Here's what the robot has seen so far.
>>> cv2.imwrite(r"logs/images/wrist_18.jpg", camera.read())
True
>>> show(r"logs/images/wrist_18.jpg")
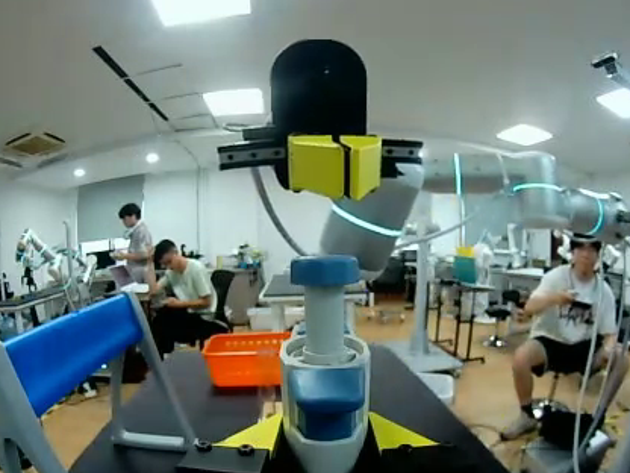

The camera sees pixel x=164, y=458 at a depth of 0.38 m.
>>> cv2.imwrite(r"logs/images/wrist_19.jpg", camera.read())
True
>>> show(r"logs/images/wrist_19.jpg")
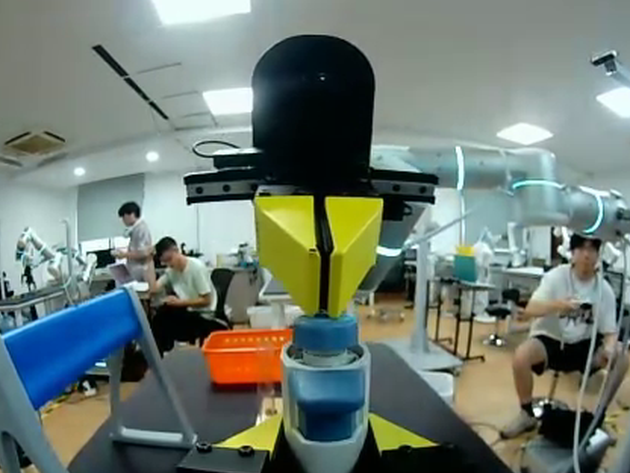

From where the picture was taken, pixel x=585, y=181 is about 4.88 m away.
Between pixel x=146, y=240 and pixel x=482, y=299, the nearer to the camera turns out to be pixel x=146, y=240.
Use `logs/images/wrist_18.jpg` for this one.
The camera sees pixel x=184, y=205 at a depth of 5.45 m.
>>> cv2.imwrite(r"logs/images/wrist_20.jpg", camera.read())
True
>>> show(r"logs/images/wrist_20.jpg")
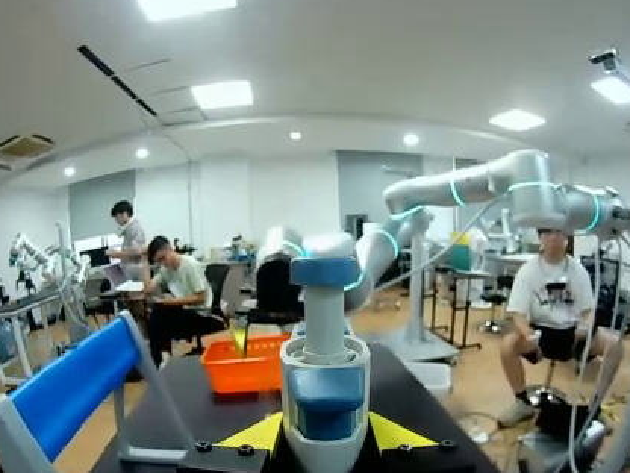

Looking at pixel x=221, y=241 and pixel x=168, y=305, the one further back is pixel x=221, y=241.
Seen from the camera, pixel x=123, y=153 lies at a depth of 4.18 m.
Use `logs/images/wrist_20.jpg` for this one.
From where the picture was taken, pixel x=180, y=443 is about 0.47 m away.
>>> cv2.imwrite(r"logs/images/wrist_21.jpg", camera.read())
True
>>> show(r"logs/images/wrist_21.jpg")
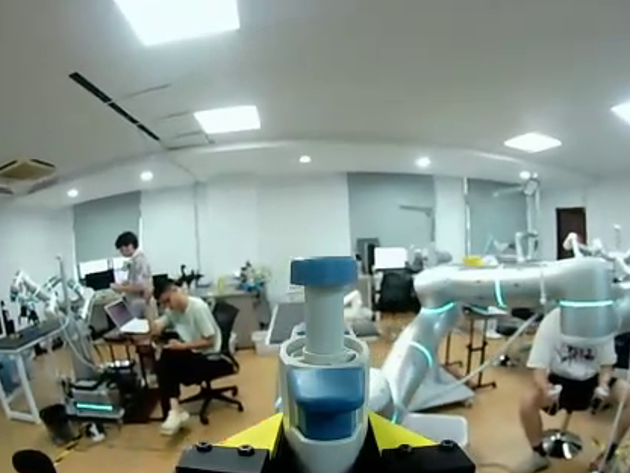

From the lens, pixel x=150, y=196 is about 5.25 m away.
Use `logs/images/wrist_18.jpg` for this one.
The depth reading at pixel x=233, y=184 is 5.47 m.
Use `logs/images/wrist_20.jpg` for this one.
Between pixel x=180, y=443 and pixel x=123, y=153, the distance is 4.86 m.
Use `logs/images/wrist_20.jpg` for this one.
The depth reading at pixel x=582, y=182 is 4.76 m.
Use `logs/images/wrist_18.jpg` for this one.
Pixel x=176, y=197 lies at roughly 5.44 m from the camera.
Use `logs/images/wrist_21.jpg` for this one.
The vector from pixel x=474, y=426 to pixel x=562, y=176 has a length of 4.97 m.
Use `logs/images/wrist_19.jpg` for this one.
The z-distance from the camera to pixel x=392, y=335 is 3.51 m.
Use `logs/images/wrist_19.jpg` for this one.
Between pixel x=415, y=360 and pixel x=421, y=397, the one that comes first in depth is pixel x=421, y=397.
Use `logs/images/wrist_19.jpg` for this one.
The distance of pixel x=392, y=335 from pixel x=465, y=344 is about 0.86 m.
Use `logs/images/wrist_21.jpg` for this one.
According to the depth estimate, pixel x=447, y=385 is 2.33 m from the camera.
